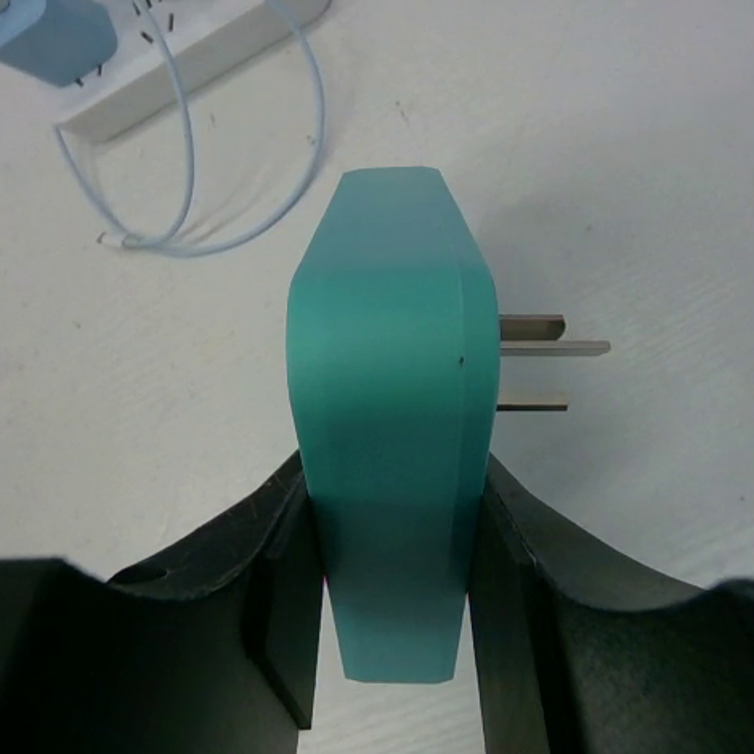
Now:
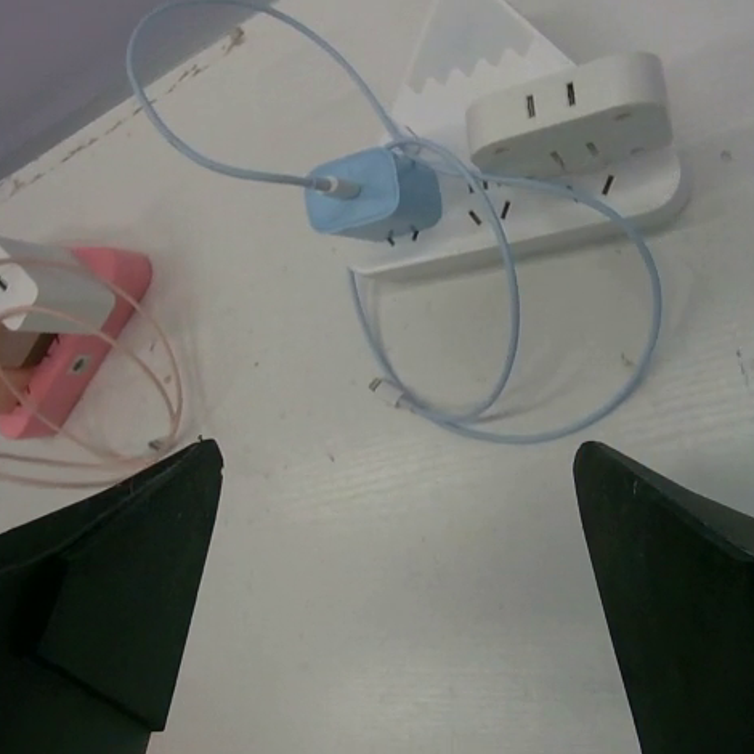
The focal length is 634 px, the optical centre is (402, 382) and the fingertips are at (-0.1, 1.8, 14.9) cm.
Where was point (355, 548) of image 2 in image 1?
[113, 402]
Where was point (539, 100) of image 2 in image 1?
out of view
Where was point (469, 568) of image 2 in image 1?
[217, 377]
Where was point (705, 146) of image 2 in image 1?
out of view
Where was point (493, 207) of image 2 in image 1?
[157, 23]
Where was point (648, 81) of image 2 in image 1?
out of view
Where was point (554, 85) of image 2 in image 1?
out of view
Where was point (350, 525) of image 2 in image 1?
[105, 382]
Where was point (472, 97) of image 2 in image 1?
out of view
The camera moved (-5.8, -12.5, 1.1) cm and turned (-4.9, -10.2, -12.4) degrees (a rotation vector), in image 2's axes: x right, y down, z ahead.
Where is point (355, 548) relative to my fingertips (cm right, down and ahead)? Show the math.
In image 1: (113, 402)
Lens distortion: small
Corrected for the turn = (113, 402) rotated by (4.9, 10.2, 12.4) degrees = (247, 301)
Disparity in y = 301 - 548 = -247 px
Pixels from centre = 301 - 382 = -81 px
Depth = (focal length * move down - pixels from centre * move ahead) / disparity = (634 * (-12.5) - (-81) * 1.1) / (-247) = (-7925 - (-89.1)) / (-247) = -7835.9 / (-247) = 31.7 cm
Right of the camera = (x - centre x) * depth / focal length = (355 - 402) * 31.7 / 634 = -2.3 cm
Down from the camera = (y - centre y) * depth / focal length = (548 - 382) * 31.7 / 634 = 8.3 cm
From the fingertips = (right, down, depth) - fingertips = (-2.3, 8.3, 31.7) - (-0.1, 1.8, 14.9) = (-2.2, 6.5, 16.8) cm
Between the fingers? no
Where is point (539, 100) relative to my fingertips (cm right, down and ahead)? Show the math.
In image 1: out of view, so can't triangulate
Estimated depth: about 19.5 cm
Right of the camera: about 4.3 cm
Down from the camera: about -8.8 cm
From the fingertips = (right, down, depth) - fingertips = (4.3, -8.8, 19.5) - (-0.1, 1.8, 14.9) = (4.4, -10.6, 4.6) cm
Between the fingers? no
